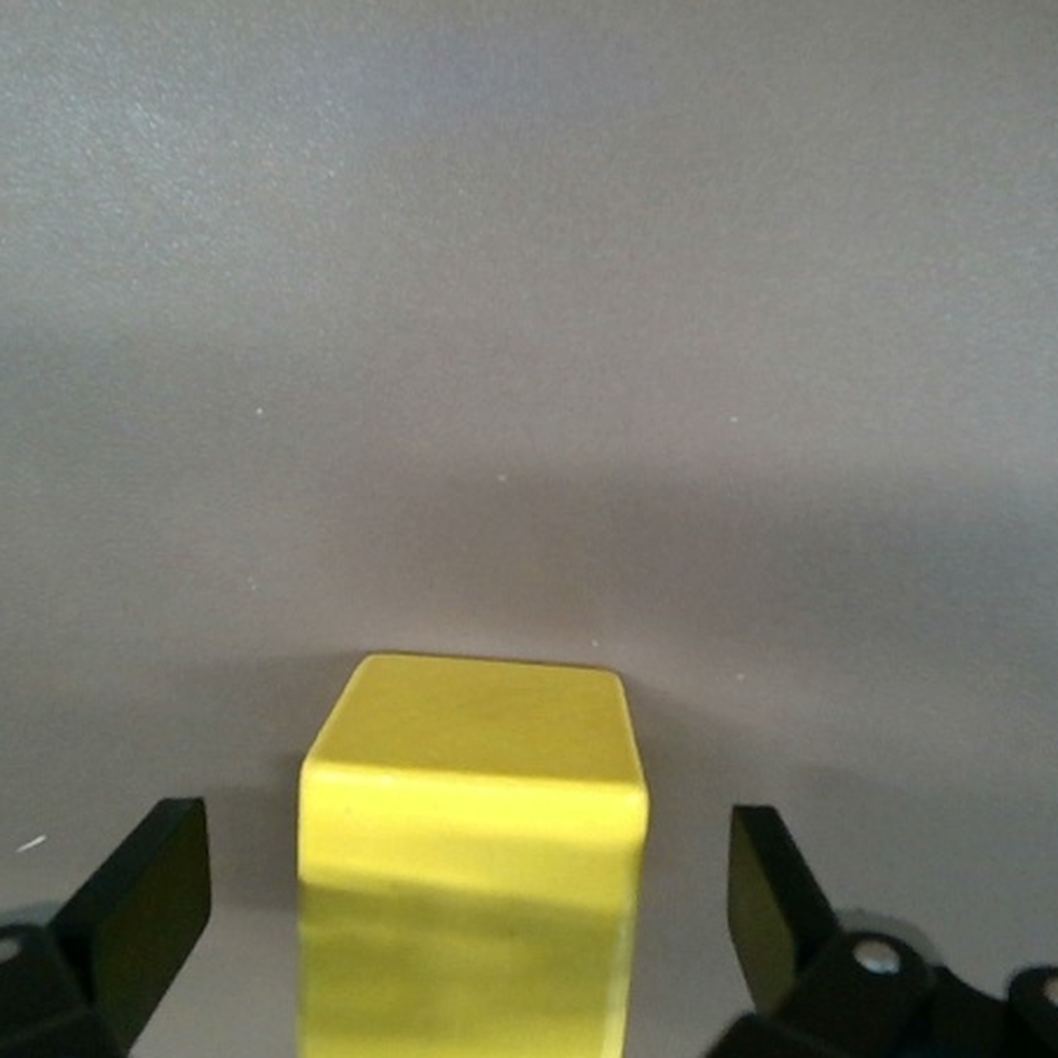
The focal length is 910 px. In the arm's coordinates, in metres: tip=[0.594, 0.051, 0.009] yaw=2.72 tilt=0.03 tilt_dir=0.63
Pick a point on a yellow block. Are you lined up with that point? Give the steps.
Yellow block: pixel (476, 860)
Where the gripper would land: (477, 829)
Offset right in the image ≈ 0.002 m
Offset up in the image ≈ 0.013 m (as if seen from straight overhead; perspective puts the point's pixel below the landing spot)
Image right, in the arm's axes = (cos(yaw), sin(yaw)) = (cos(2.72), sin(2.72)) = (-0.912, 0.409)
Image up, in the arm's axes = (-sin(yaw), cos(yaw)) = (-0.409, -0.912)
Move = offset right × image right + offset up × image up = 0.002 × (-0.912, 0.409) + 0.013 × (-0.409, -0.912) = (-0.007, -0.011) m
Target = tip + move = (0.594, 0.051) + (-0.007, -0.011) = (0.587, 0.040) m
Length of the move = √((-0.007)² + (-0.011)²) = 0.013 m
Lined up (within 0.02 m)? 0.013 < 0.02, so yes
